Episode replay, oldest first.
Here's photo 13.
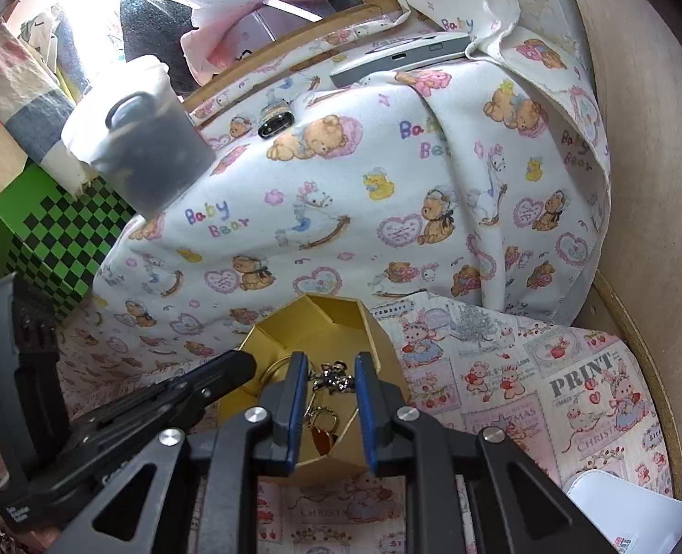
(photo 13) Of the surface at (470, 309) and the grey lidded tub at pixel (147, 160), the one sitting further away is the surface at (470, 309).
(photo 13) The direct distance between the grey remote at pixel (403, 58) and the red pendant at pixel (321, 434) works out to 229 millimeters.
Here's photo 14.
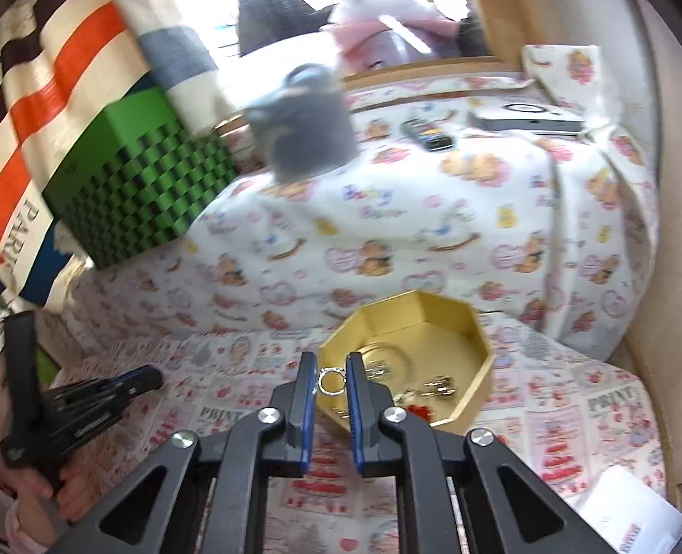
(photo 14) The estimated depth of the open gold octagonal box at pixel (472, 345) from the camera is 201 millimeters.
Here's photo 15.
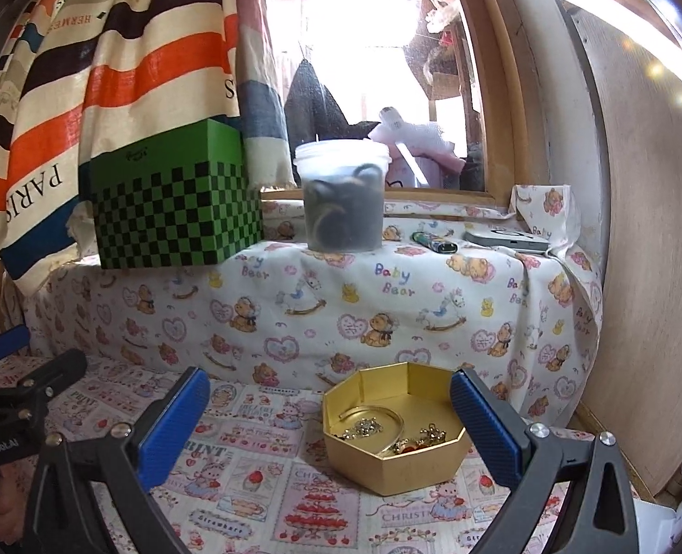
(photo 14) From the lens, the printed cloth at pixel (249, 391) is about 239 millimeters away.
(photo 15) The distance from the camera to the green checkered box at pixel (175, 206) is 220 millimeters.
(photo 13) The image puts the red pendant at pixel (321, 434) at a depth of 149 millimeters.
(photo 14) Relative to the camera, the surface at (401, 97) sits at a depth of 228 millimeters.
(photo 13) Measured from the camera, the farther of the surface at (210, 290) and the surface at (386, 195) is the surface at (210, 290).
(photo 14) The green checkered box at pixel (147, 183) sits 173 millimeters from the camera.
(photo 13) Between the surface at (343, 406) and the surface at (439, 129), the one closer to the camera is the surface at (439, 129).
